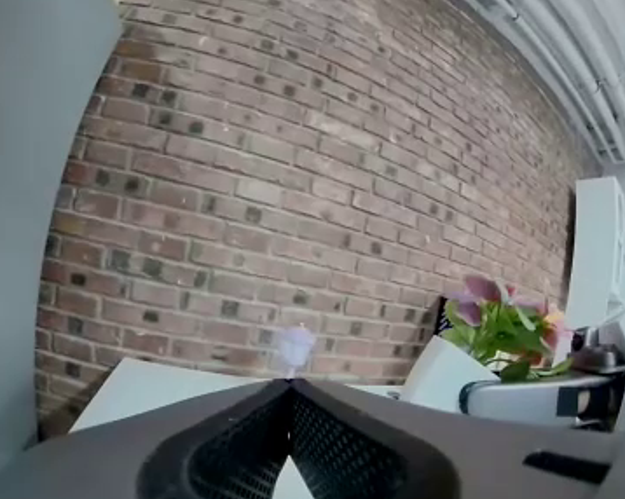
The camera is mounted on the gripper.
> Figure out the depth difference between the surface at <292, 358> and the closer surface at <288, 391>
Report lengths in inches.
Measured from the camera, the surface at <292, 358> sits behind the surface at <288, 391> by 16.5 inches.
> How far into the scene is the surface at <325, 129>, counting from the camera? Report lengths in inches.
Measured from the camera, the surface at <325, 129> is 27.4 inches away.
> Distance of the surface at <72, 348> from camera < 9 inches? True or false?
False.
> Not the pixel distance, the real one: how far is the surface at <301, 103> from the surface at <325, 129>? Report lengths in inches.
Straight-line distance, the surface at <301, 103> to the surface at <325, 129>: 3.9 inches.
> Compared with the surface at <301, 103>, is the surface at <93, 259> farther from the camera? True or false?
False.
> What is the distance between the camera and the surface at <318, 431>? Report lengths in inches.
The z-distance from the camera to the surface at <318, 431> is 3.3 inches.
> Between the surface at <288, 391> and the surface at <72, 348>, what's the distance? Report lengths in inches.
The distance from the surface at <288, 391> to the surface at <72, 348> is 27.3 inches.
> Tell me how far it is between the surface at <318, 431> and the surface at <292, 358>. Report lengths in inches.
A straight line from the surface at <318, 431> to the surface at <292, 358> would be 18.3 inches long.
